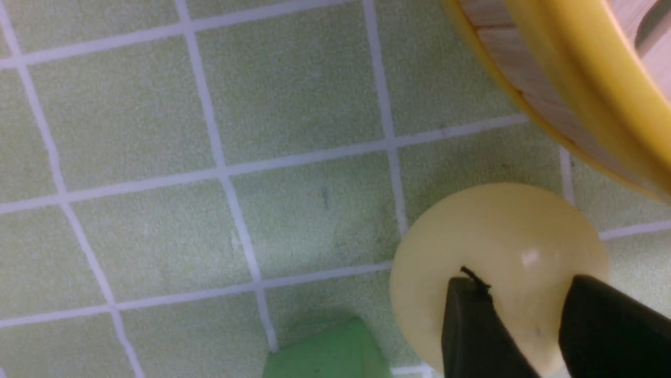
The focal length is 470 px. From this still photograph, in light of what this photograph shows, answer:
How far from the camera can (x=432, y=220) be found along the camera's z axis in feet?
0.401

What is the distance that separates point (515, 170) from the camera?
0.132m

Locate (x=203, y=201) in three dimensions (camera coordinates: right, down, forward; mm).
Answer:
(-39, 2, 138)

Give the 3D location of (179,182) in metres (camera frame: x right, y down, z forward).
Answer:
(-0.046, -0.003, 0.137)

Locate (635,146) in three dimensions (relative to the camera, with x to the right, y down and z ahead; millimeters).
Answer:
(47, -8, 75)

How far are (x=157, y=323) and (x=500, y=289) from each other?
10.5 cm

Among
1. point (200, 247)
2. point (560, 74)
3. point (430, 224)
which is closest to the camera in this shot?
point (560, 74)

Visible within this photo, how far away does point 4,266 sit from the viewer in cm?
14.7

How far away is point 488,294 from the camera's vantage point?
0.103 metres

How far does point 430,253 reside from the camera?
0.391 ft

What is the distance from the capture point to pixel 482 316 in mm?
93

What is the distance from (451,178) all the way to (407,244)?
0.024 metres

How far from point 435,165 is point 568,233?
3.8 centimetres

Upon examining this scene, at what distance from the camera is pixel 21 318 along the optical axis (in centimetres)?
15.2

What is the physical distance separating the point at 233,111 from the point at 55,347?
3.93 inches

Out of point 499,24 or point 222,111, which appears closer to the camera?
point 499,24

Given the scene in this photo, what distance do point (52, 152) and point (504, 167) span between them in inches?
5.02

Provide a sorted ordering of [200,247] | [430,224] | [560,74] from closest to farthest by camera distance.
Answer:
1. [560,74]
2. [430,224]
3. [200,247]

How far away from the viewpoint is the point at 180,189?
0.137m

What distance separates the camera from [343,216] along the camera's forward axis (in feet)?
0.452

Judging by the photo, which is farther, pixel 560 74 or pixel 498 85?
pixel 498 85

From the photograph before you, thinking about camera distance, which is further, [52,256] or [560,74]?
[52,256]

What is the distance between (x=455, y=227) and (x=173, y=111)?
0.268ft
